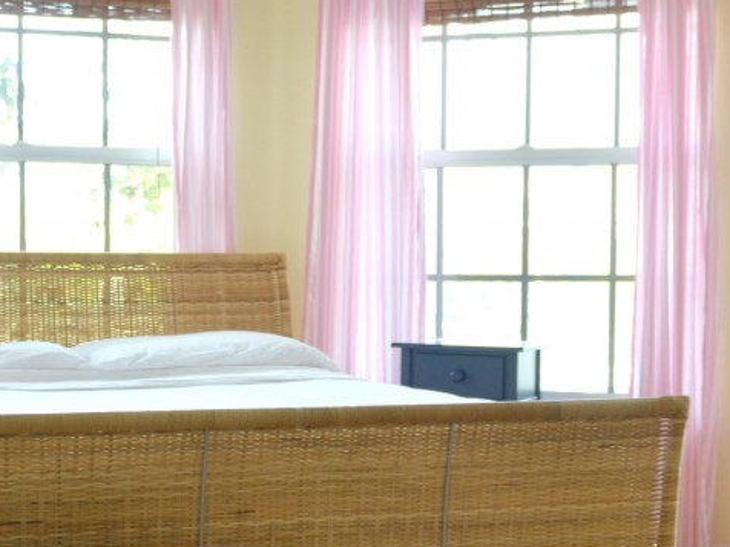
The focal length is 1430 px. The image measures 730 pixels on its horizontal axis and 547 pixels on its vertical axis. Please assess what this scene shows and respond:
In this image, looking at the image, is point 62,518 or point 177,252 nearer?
point 62,518

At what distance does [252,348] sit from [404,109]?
4.06 ft

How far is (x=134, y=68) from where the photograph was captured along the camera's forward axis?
5895mm

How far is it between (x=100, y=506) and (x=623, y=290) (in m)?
3.21

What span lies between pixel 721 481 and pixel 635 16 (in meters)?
1.87

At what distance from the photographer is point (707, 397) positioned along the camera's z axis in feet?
17.8

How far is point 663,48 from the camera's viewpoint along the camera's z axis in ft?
18.0

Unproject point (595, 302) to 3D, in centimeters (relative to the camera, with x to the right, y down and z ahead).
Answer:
(93, 12, 585)

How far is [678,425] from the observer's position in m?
3.63

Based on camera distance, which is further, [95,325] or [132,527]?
[95,325]

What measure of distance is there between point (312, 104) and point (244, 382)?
5.45ft

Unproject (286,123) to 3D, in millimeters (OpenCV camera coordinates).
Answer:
(-333, -629, 6014)

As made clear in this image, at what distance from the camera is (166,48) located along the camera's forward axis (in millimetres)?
5941

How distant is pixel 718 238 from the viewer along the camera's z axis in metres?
5.47

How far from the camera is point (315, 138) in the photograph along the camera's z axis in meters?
5.73

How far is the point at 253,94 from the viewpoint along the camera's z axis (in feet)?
19.6

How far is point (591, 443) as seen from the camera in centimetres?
355

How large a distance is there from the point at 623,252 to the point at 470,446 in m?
2.56

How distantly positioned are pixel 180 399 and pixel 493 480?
109cm

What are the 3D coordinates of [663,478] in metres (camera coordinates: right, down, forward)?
(0.75, 0.52, 3.66)
